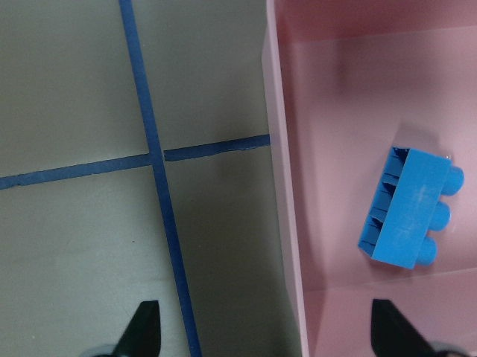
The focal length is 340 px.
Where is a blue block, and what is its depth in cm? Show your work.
Pixel: (406, 210)
Endpoints: (392, 264), (431, 154)
Size in the image = sqrt((431 - 392)**2 + (264 - 154)**2) = 117 px
Actual size ~ 9.7 cm
Depth = focal length * actual size / size in the image = 340 * 9.7 / 117 = 28.2 cm
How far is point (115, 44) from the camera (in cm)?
29.1
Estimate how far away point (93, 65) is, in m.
0.293
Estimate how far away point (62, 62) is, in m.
0.291
